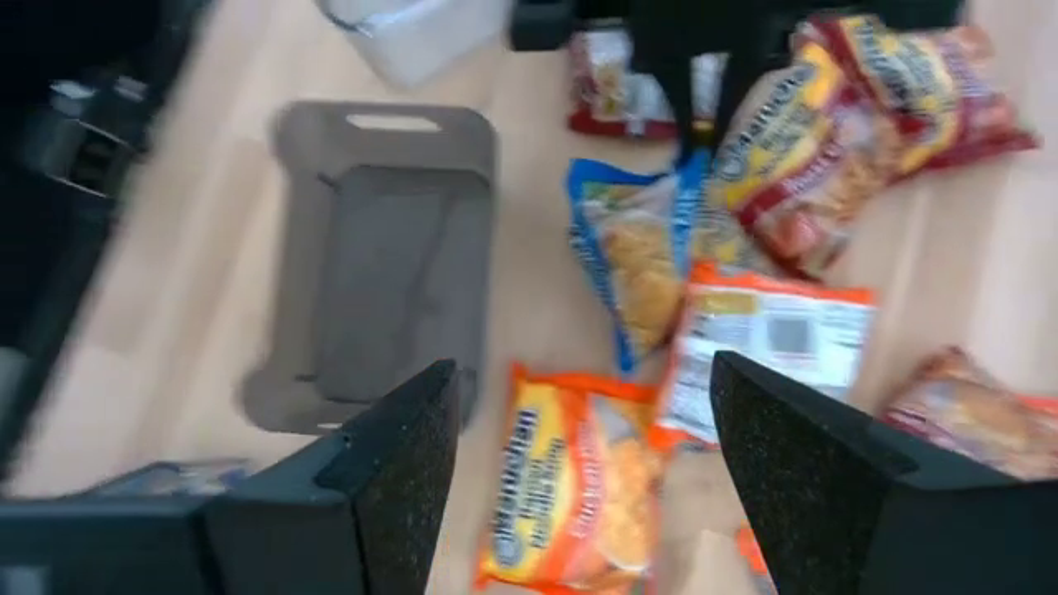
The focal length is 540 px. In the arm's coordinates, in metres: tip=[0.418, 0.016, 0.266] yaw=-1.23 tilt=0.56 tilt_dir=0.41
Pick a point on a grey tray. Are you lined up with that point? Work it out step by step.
Grey tray: at (390, 164)
Where the gripper would land: (556, 404)
Gap right in the image: about -0.122 m
Gap up in the image: about 0.174 m
Image right, in the arm's axes = (cos(yaw), sin(yaw)) = (cos(-1.23), sin(-1.23)) = (0.334, -0.942)
Image up, in the arm's axes = (-sin(yaw), cos(yaw)) = (0.942, 0.334)
Move = gap right * image right + gap up * image up = -0.122 * (0.334, -0.942) + 0.174 * (0.942, 0.334) = (0.123, 0.173) m
Goal = tip + move = (0.418, 0.016) + (0.123, 0.173) = (0.541, 0.189) m
Distance to move = sqrt(0.123^2 + 0.173^2) = 0.212 m
Lined up (within 0.02 m)? 0.212 >= 0.02, so no
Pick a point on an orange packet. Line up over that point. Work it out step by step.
Orange packet: at (571, 531)
Where the gripper would land: (556, 404)
Gap right in the image: about 0.009 m
Gap up in the image: about -0.077 m
Image right, in the arm's axes = (cos(yaw), sin(yaw)) = (cos(-1.23), sin(-1.23)) = (0.334, -0.942)
Image up, in the arm's axes = (-sin(yaw), cos(yaw)) = (0.942, 0.334)
Move = gap right * image right + gap up * image up = 0.009 * (0.334, -0.942) + (-0.077) * (0.942, 0.334) = (-0.070, -0.034) m
Goal = tip + move = (0.418, 0.016) + (-0.070, -0.034) = (0.348, -0.018) m
Distance to move = sqrt((-0.070)^2 + (-0.034)^2) = 0.078 m
Lined up already (within 0.02 m)? 0.078 >= 0.02, so no
